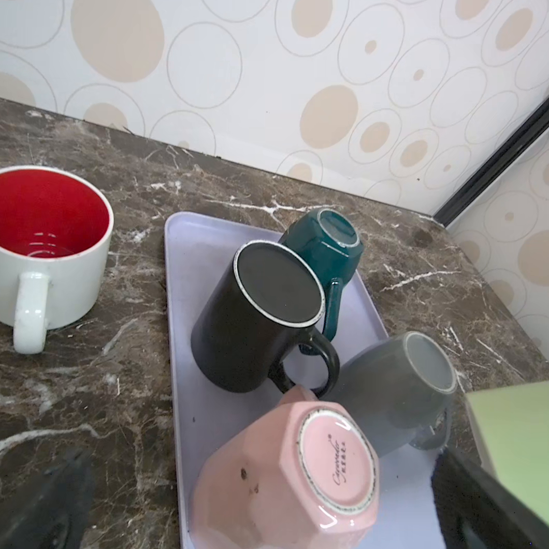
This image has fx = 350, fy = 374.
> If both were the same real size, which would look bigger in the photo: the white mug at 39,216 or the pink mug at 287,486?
the pink mug
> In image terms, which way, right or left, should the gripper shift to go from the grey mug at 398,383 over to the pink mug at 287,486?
left
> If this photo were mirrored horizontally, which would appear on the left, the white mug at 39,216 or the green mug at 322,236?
the green mug
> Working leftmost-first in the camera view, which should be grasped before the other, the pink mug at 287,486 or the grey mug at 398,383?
the pink mug
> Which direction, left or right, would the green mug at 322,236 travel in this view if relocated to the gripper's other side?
left
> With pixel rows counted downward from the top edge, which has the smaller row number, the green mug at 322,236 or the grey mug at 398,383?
the green mug
